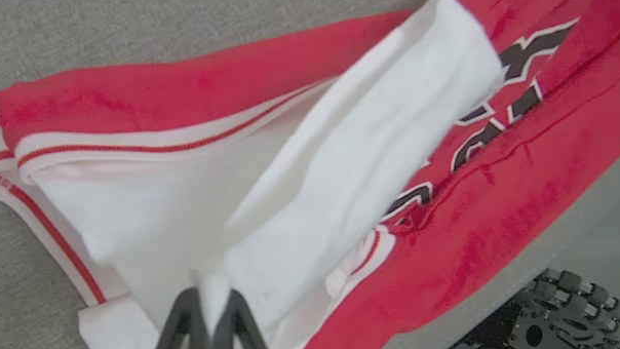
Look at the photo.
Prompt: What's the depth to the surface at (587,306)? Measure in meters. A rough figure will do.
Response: about 0.62 meters

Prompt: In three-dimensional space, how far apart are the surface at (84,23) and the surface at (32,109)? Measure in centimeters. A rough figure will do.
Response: about 5 centimeters

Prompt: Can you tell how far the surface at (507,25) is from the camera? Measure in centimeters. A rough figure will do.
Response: about 29 centimeters

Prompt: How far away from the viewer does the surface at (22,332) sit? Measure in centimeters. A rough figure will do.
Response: about 19 centimeters

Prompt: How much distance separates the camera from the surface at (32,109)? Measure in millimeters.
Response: about 189 millimeters

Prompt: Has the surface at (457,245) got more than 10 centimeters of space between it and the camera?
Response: yes

